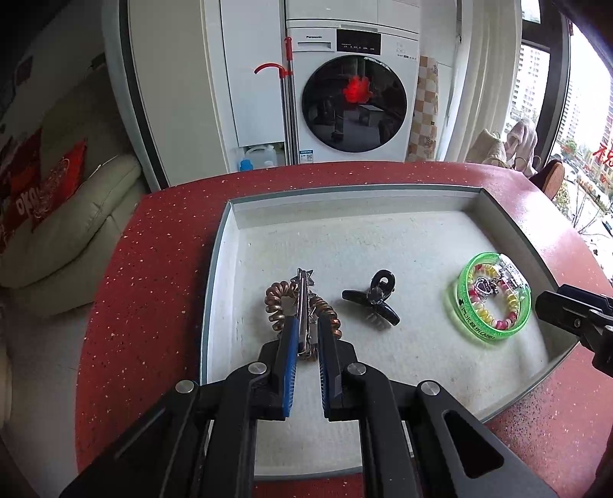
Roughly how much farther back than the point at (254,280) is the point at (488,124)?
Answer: Close to 50.7 cm.
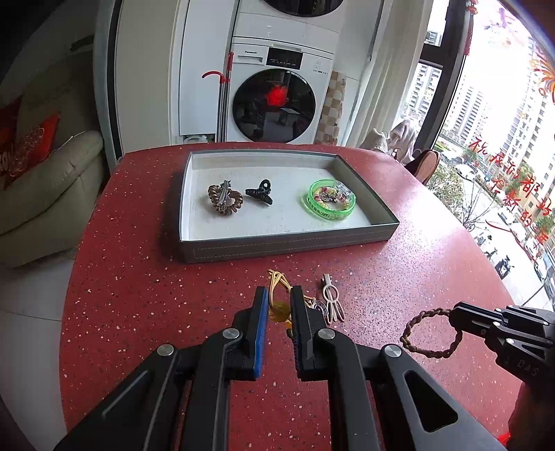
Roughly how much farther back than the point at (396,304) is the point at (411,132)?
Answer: Close to 55.7 cm.
